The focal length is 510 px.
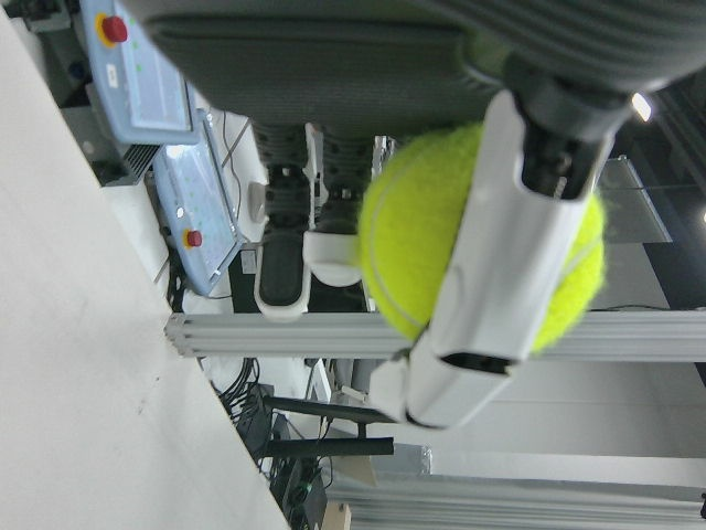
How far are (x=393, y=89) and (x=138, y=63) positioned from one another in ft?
1.87

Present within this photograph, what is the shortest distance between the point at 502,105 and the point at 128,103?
0.56 meters

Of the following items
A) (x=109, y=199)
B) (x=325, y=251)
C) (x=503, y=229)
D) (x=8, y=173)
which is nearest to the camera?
(x=503, y=229)

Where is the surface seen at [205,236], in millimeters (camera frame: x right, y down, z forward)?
(-219, -38, 749)

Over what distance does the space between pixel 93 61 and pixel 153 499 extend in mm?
495

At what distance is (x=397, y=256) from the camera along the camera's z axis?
0.344ft

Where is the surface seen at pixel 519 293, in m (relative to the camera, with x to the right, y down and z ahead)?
(0.026, 0.005, 0.082)

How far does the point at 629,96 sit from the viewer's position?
6.6 centimetres

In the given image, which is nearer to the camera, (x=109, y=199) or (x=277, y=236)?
(x=277, y=236)

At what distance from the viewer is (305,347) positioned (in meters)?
0.62

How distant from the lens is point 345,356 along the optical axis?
24.79 inches

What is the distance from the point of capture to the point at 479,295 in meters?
0.08

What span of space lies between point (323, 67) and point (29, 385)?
46.6 cm

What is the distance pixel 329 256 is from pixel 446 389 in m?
0.07

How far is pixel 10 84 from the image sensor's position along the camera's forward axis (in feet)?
1.39

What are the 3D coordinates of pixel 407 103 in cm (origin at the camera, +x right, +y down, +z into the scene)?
(1.0, -2.9, 9.4)

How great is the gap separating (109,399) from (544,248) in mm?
559

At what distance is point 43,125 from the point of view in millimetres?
457

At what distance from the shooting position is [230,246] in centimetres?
81.5

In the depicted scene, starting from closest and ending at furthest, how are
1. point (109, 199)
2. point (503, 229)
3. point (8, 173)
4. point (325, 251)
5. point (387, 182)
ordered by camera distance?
1. point (503, 229)
2. point (387, 182)
3. point (325, 251)
4. point (8, 173)
5. point (109, 199)

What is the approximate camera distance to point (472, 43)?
7.9 cm

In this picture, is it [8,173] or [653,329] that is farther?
[653,329]

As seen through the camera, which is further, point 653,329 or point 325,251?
point 653,329
